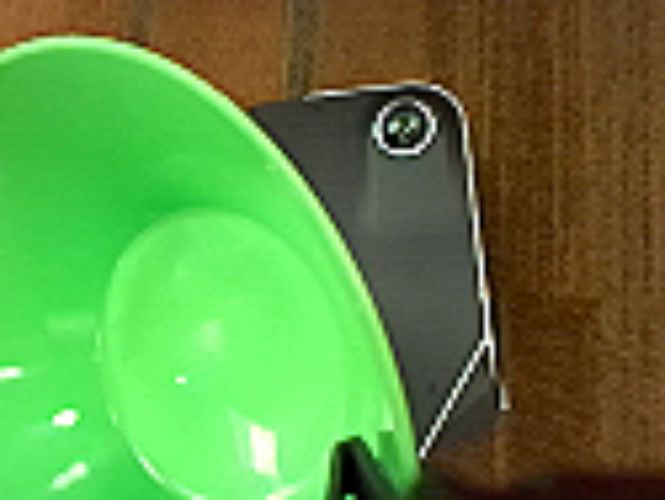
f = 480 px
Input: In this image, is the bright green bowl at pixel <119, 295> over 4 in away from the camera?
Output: yes
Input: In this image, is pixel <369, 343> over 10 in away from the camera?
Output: no
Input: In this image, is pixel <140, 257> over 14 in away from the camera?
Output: no
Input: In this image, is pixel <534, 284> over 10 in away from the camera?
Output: yes
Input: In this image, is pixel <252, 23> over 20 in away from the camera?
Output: yes
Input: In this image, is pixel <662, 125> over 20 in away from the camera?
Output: yes
